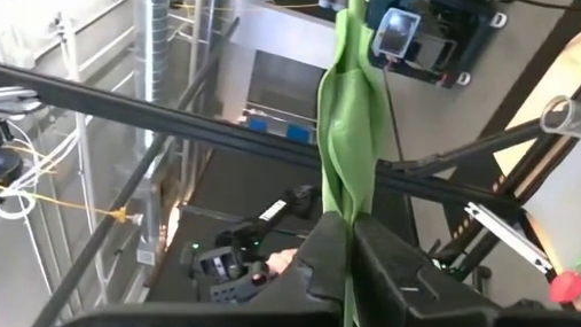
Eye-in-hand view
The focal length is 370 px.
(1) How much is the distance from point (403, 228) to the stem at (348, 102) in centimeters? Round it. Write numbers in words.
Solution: two hundred ninety-seven centimetres
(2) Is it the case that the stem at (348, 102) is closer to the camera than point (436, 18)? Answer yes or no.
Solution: yes
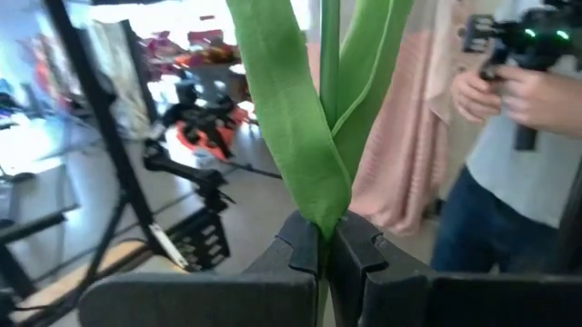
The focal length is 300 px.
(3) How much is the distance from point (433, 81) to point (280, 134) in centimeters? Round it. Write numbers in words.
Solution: one hundred seventy-eight centimetres
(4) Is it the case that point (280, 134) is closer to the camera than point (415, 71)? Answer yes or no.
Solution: yes
